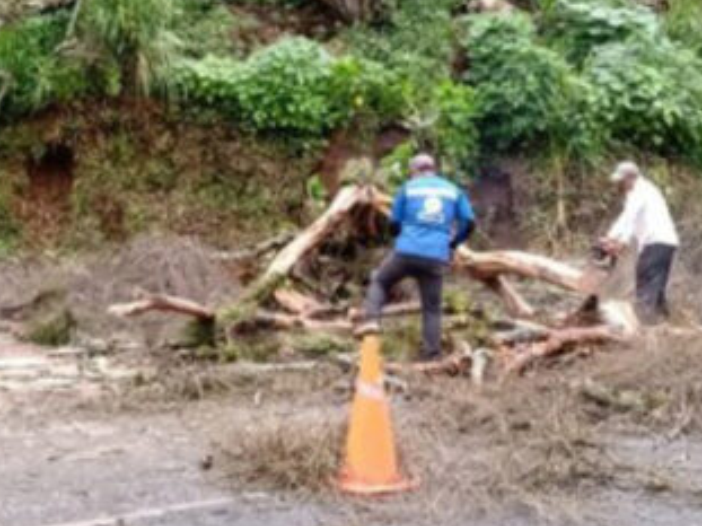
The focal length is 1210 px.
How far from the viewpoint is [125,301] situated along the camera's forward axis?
992cm

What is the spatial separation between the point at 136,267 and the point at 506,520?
5.66m

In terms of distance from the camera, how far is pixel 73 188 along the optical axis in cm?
1226

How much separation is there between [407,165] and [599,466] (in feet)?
20.8

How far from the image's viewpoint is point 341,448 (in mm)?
5868

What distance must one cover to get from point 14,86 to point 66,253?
1791mm

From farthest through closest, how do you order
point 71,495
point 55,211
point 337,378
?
point 55,211 > point 337,378 > point 71,495

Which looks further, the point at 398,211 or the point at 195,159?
the point at 195,159

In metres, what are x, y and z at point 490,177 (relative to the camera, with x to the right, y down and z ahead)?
(1.51, -0.93, 13.01)

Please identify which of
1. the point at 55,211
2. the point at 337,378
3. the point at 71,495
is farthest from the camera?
the point at 55,211

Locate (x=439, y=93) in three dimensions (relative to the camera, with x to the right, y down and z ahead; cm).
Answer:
(94, -181, 1283)

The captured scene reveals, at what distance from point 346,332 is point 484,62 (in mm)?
5360

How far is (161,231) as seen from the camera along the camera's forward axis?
1198cm

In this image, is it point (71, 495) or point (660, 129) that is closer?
point (71, 495)

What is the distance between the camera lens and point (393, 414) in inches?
275

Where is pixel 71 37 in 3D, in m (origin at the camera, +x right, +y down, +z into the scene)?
(-2.82, -2.28, 12.07)

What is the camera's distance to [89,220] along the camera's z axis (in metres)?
12.2

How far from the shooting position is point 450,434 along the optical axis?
21.6ft

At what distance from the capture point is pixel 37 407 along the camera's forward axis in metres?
7.24

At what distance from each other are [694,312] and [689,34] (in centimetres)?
634

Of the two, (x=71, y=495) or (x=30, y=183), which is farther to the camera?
(x=30, y=183)

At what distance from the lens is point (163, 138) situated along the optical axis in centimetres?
1245

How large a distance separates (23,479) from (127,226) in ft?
21.3
